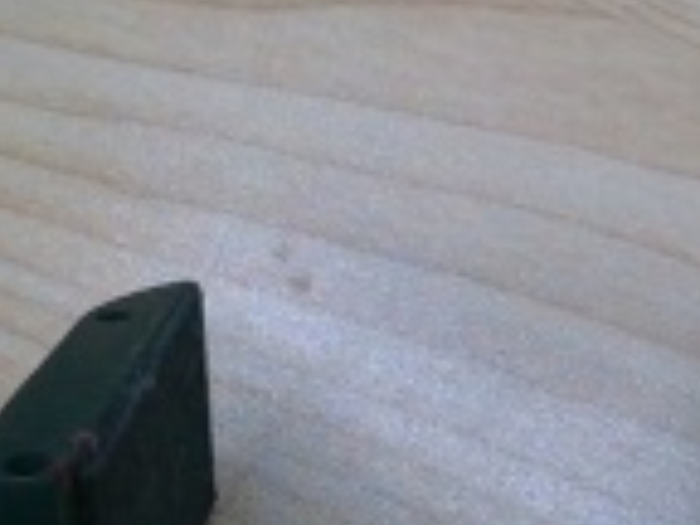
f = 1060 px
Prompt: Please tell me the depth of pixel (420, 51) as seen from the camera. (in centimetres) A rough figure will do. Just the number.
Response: 15

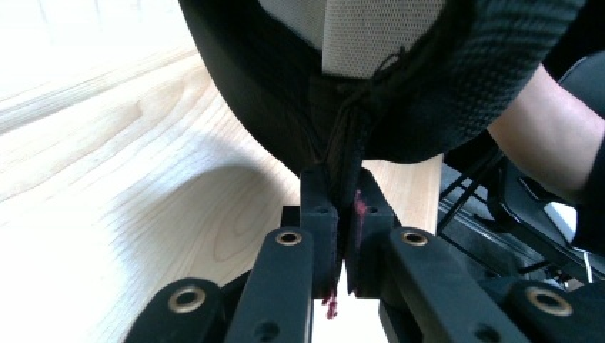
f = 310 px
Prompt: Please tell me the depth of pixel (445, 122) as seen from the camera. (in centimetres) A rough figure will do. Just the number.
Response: 8

